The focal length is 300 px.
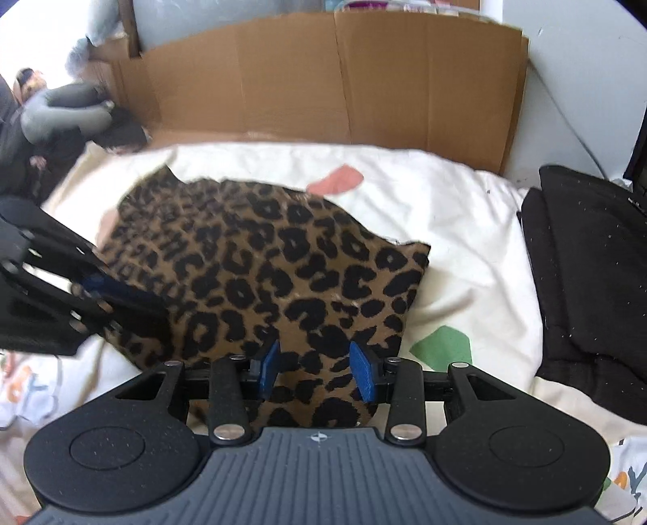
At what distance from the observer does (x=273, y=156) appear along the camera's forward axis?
396mm

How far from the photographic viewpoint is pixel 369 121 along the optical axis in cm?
39.6

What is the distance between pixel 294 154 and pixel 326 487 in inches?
16.04

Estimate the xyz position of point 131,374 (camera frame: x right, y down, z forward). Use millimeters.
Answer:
(-144, 78, 186)

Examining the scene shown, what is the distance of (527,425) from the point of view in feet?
0.16

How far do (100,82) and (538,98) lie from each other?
96.9cm

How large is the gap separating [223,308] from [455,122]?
35.7 cm

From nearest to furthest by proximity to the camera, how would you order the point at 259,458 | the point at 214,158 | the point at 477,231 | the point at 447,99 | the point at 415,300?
the point at 259,458, the point at 415,300, the point at 477,231, the point at 447,99, the point at 214,158

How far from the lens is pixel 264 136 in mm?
489

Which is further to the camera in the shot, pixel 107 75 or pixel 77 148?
pixel 107 75

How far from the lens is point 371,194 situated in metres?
0.31

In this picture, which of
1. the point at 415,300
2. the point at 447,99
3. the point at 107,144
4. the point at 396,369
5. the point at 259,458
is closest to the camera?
the point at 259,458

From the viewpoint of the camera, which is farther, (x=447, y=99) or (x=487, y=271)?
(x=447, y=99)

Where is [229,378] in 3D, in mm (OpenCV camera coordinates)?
(-26, 30, 80)

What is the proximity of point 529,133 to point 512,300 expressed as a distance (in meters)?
0.27

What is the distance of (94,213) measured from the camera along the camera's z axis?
1.124 ft

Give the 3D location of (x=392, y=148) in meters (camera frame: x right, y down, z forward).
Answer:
(0.106, -0.186, 0.410)

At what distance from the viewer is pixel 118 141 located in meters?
0.52

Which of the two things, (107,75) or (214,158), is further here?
(107,75)

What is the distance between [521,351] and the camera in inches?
6.74

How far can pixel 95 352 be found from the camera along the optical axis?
19.8 centimetres

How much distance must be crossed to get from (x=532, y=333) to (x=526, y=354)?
1.9 centimetres

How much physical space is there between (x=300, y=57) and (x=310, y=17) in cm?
7.0
